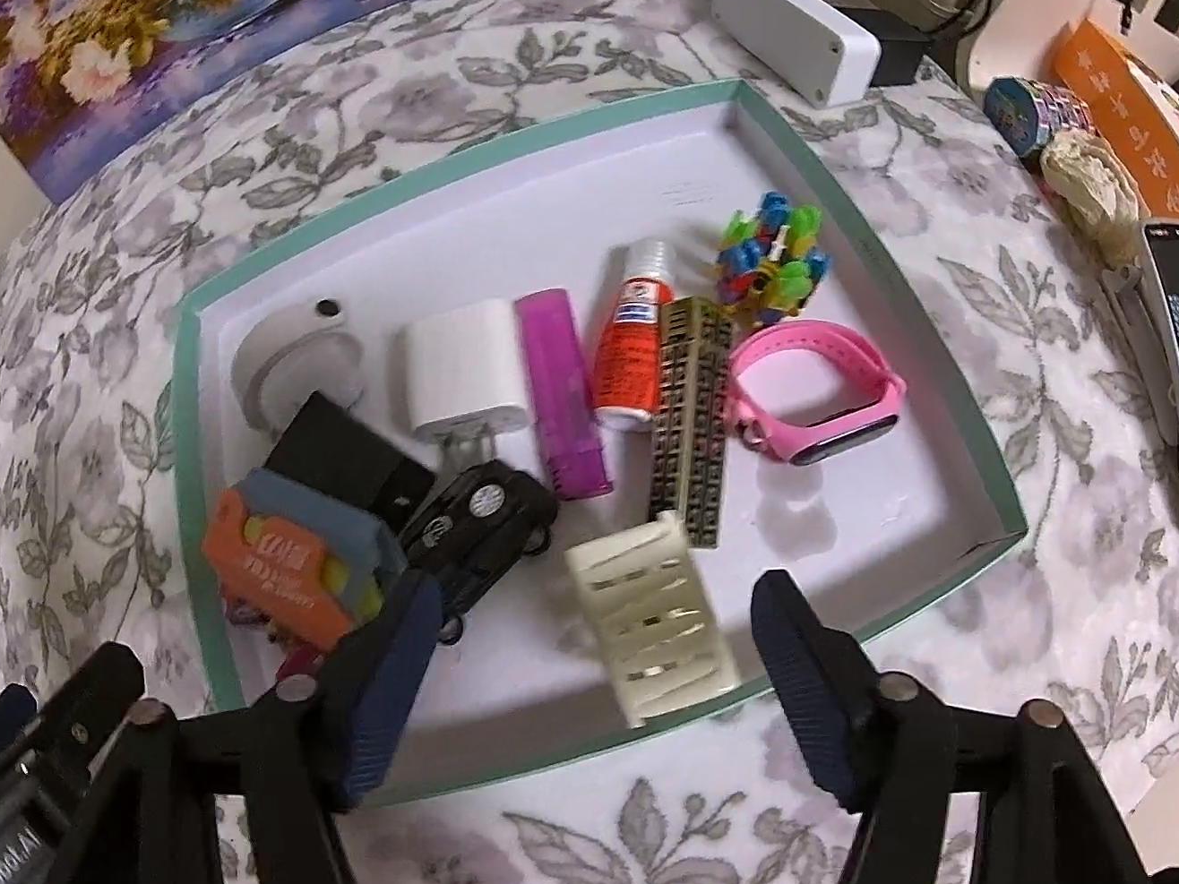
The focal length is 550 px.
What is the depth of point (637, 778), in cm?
15.9
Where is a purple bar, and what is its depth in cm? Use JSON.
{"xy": [566, 429], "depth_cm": 18.6}
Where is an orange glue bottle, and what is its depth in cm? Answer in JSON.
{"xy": [626, 360], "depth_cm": 18.1}
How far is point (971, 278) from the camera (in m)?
0.203
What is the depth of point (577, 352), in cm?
19.5
